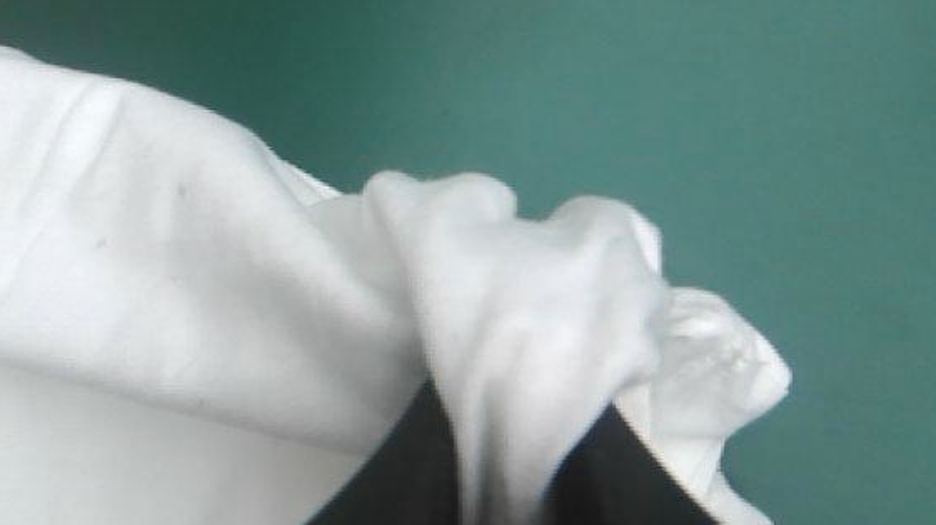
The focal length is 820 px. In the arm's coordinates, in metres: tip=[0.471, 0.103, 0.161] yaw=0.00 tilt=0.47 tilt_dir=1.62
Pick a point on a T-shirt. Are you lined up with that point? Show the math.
T-shirt: pixel (521, 330)
Where the gripper would land: (511, 439)
Gap right in the image ≈ 0.001 m
Gap up in the image ≈ 0.016 m
Image right, in the arm's axes = (cos(yaw), sin(yaw)) = (cos(0.00), sin(0.00)) = (1.000, 0.000)
Image up, in the arm's axes = (-sin(yaw), cos(yaw)) = (0.000, 1.000)
Move = gap right × image right + gap up × image up = 0.001 × (1.000, 0.000) + 0.016 × (0.000, 1.000) = (0.001, 0.016) m
Target = tip + move = (0.471, 0.103) + (0.001, 0.016) = (0.472, 0.119) m
Distance to move = √(0.001² + 0.016²) = 0.016 m
Lined up (within 0.02 m)? 0.016 < 0.02, so yes
